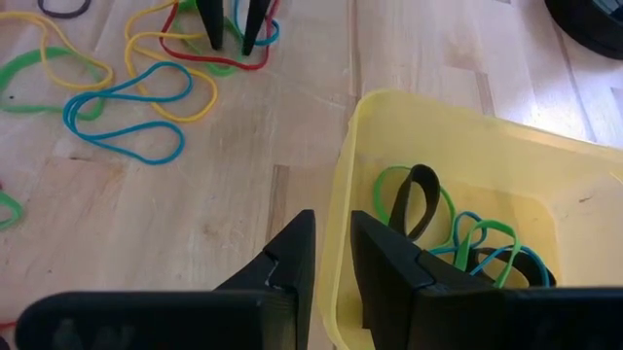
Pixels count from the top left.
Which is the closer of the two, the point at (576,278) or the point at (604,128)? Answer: The point at (576,278)
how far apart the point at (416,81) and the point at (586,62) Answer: 19.1 cm
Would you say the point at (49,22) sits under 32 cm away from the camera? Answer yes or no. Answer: Yes
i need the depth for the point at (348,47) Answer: 25.7 cm
